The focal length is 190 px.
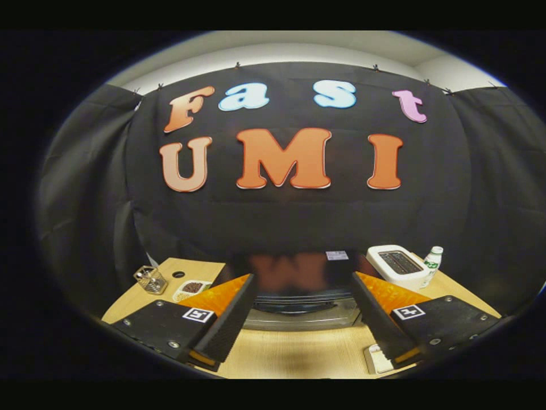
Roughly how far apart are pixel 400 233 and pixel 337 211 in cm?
34.5

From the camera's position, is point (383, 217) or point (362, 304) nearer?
point (362, 304)

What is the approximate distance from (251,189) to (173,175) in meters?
0.382

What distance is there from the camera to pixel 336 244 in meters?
0.751

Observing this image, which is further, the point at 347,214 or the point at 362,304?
the point at 347,214

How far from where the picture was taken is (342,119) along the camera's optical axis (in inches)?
23.76

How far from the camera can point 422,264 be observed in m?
0.364

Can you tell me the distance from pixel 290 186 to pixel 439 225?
78.4 centimetres

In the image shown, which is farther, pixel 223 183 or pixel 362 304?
pixel 223 183

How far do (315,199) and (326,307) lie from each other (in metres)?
0.493

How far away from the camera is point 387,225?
0.704 meters

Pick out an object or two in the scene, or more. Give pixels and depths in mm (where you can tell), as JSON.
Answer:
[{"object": "bottle", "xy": [433, 261], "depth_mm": 375}, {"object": "wire holder", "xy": [150, 279]}, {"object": "white toaster", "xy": [398, 265], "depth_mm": 395}, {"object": "oven", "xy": [301, 299], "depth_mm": 283}, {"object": "dish", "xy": [190, 289], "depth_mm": 559}]

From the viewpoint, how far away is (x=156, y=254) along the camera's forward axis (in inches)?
34.76

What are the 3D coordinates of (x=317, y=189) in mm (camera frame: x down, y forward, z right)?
(-68, 699, 170)

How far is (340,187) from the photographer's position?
0.686 m

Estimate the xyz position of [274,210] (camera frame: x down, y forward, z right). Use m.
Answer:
(0.027, 0.743, 0.007)

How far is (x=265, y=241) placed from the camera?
0.787m

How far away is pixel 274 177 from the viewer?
27.79 inches
